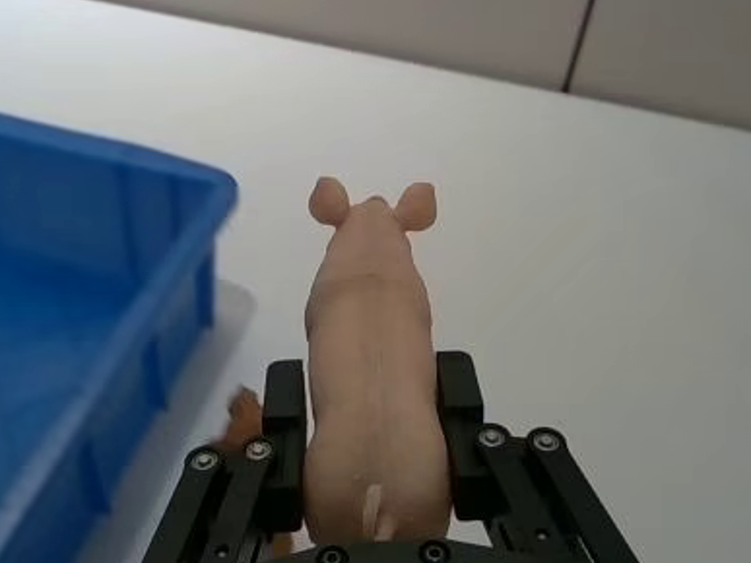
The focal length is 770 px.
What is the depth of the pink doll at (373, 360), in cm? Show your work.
Real span ~ 2.6 cm
Endpoints: (309, 360), (433, 360)
Span in pixels = 433 - 309 = 124 px
Distance from the camera = focal length * real span / span in pixels = 770 * 2.6 / 124 = 16.1 cm
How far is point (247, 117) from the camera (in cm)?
47.9
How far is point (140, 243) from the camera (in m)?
0.342
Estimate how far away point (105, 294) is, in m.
0.348
